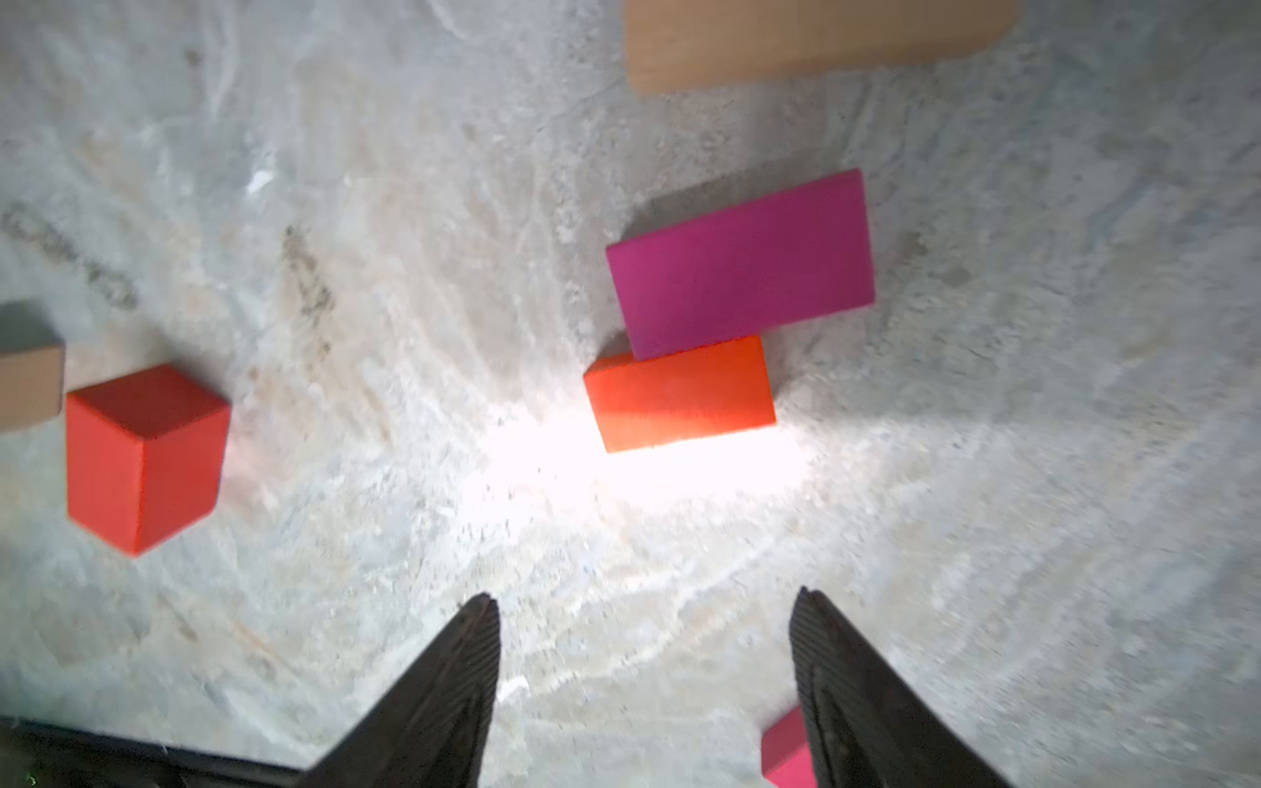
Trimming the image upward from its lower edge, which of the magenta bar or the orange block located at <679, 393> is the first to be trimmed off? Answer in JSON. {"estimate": "the orange block"}
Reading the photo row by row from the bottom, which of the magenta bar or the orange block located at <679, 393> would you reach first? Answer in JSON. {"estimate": "the orange block"}
